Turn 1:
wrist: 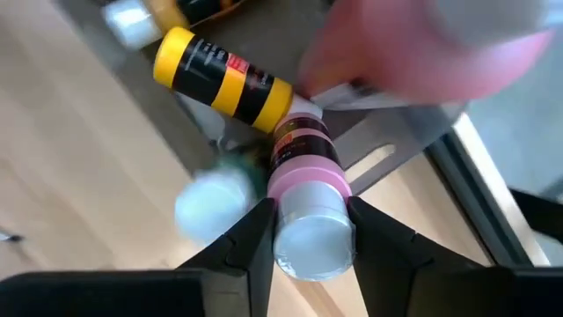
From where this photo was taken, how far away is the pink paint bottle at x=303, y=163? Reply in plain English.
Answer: The camera sees the pink paint bottle at x=303, y=163 at a depth of 10.9 cm.
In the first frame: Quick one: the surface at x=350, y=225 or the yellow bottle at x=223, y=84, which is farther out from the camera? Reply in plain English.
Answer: Comparing the yellow bottle at x=223, y=84 with the surface at x=350, y=225, the object at greater depth is the yellow bottle at x=223, y=84.
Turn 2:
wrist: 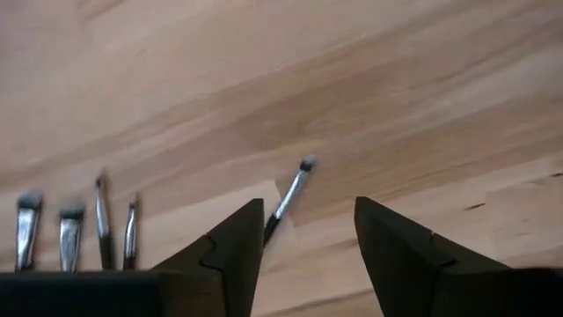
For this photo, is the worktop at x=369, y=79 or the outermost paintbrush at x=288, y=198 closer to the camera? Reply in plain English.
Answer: The worktop at x=369, y=79 and the outermost paintbrush at x=288, y=198 differ in depth, and the closer of them is the worktop.
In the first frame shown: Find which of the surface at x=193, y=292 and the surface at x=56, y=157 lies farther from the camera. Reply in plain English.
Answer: Between the surface at x=56, y=157 and the surface at x=193, y=292, the one that lies farther from the camera is the surface at x=56, y=157.
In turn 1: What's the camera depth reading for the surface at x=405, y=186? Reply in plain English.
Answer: Relative to the camera, the surface at x=405, y=186 sits at a depth of 21.8 cm.
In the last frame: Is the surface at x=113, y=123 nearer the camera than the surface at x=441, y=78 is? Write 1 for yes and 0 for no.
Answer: 0
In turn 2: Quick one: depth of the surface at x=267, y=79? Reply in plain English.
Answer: Measured from the camera, the surface at x=267, y=79 is 13.7 cm away.
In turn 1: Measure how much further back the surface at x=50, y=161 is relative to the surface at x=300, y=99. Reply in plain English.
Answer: Behind the surface at x=300, y=99, at a greater camera distance, sits the surface at x=50, y=161, by 2.8 cm.
